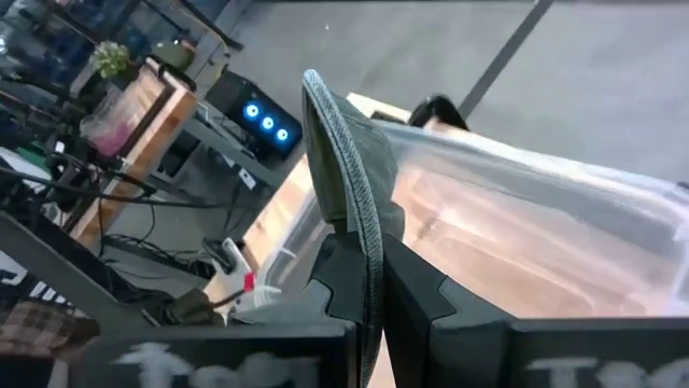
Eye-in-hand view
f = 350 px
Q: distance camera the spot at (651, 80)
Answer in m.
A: 1.086 m
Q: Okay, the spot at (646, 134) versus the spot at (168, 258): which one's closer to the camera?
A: the spot at (646, 134)
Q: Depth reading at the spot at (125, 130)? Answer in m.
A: 1.445 m
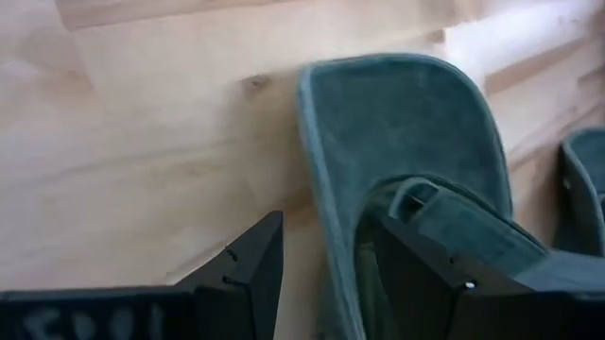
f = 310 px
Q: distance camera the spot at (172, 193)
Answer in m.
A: 0.136 m
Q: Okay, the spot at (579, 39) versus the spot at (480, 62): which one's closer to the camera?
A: the spot at (480, 62)
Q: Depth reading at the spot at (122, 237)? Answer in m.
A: 0.128 m
